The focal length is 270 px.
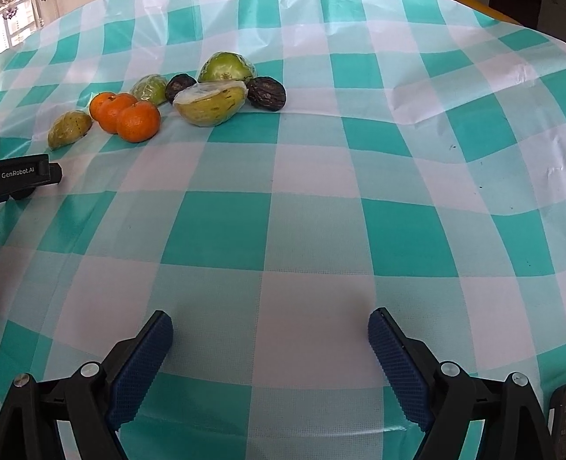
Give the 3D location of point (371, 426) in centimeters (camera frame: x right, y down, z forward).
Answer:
(3.9, 8.2, 8.8)

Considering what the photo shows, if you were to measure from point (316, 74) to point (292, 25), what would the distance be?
9.3 cm

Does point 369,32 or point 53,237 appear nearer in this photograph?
point 53,237

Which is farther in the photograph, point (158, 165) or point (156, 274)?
point (158, 165)

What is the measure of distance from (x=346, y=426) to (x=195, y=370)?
6.9 centimetres

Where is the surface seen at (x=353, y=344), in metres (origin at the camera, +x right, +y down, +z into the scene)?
(0.032, 0.051, 0.112)

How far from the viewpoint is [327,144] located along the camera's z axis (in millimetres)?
208

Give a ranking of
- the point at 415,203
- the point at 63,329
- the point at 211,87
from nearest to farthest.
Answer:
the point at 63,329 → the point at 415,203 → the point at 211,87

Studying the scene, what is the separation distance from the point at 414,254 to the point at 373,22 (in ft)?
1.016

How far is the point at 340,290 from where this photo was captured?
0.130 meters

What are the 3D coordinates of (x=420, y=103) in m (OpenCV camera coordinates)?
(0.140, -0.130, 0.230)

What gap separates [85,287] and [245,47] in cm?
32.9

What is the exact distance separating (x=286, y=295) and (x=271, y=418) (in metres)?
0.058

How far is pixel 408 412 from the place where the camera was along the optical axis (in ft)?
0.217

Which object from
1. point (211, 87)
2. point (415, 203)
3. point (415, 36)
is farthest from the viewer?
point (415, 36)

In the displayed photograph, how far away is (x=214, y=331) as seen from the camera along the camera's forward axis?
0.378 ft

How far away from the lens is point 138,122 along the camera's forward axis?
19.6 centimetres

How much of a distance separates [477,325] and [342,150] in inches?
6.16

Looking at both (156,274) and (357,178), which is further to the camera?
(357,178)

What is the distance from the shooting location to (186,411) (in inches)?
3.57

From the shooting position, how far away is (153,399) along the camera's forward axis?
0.303ft

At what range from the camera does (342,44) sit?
27.6cm

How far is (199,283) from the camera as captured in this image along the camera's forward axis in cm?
13.0
